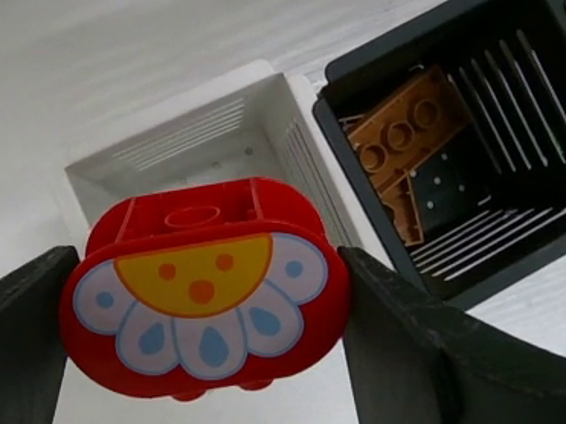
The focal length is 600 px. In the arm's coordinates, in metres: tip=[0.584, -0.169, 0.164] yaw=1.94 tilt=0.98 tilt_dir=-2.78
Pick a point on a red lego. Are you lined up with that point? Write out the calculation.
Red lego: pixel (208, 287)
Spot straight below the gripper: (203, 258)
Offset right in the picture ≈ 0.002 m
Offset up in the picture ≈ -0.005 m
Picture right, in the arm's axes = (cos(yaw), sin(yaw)) = (cos(1.94), sin(1.94)) = (-0.361, 0.933)
Picture up, in the arm's axes = (-sin(yaw), cos(yaw)) = (-0.933, -0.361)
Move = offset right * picture right + offset up * picture up = 0.002 * (-0.361, 0.933) + (-0.005) * (-0.933, -0.361) = (0.004, 0.004) m
New position = tip + move = (0.584, -0.169) + (0.004, 0.004) = (0.588, -0.165) m
Distance to move = sqrt(0.004^2 + 0.004^2) = 0.006 m
Lined up (within 0.02 m)? 0.006 < 0.02, so yes
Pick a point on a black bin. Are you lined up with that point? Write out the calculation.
Black bin: pixel (539, 173)
Spot straight below the gripper: (203, 258)
Offset right in the picture ≈ 0.129 m
Offset up in the picture ≈ 0.031 m
Picture right, in the arm's axes = (cos(yaw), sin(yaw)) = (cos(1.94), sin(1.94)) = (-0.361, 0.933)
Picture up, in the arm's axes = (-sin(yaw), cos(yaw)) = (-0.933, -0.361)
Move = offset right * picture right + offset up * picture up = 0.129 * (-0.361, 0.933) + 0.031 * (-0.933, -0.361) = (-0.075, 0.109) m
New position = tip + move = (0.584, -0.169) + (-0.075, 0.109) = (0.509, -0.060) m
Distance to move = sqrt((-0.075)^2 + 0.109^2) = 0.132 m
Lined up (within 0.02 m)? 0.132 >= 0.02, so no
